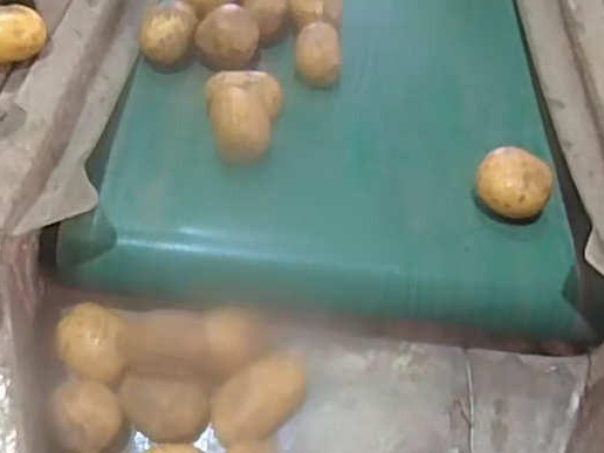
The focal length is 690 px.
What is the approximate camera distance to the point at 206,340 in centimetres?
47.8

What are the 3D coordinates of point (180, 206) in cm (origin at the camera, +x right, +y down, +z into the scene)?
(-9.1, -1.4, 51.8)

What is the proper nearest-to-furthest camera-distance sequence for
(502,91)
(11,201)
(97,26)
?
(11,201), (97,26), (502,91)

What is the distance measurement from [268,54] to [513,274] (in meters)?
0.303

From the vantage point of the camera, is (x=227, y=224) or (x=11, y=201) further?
(x=227, y=224)

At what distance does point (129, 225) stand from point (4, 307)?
11.8cm

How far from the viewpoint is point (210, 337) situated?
1.571 feet

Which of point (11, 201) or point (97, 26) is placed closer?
point (11, 201)

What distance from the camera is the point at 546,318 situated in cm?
50.7

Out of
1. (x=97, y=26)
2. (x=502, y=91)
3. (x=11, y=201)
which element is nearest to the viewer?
(x=11, y=201)

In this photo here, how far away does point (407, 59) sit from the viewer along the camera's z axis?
67.5 cm

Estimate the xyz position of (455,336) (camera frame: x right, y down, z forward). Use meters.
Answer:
(0.118, 0.086, 0.528)

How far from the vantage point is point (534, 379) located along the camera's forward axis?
1.739 ft

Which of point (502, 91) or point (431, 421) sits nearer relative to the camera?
point (431, 421)

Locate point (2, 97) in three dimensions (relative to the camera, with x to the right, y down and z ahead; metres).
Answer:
(-0.216, -0.091, 0.501)

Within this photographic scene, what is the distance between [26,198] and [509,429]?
1.254 feet

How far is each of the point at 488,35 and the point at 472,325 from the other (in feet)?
1.042

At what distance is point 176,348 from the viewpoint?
1.533 ft

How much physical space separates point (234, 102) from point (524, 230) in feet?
0.772

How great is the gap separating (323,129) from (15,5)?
25.2cm

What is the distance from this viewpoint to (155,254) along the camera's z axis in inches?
19.43

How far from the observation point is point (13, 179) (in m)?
0.442

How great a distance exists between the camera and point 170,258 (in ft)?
1.624
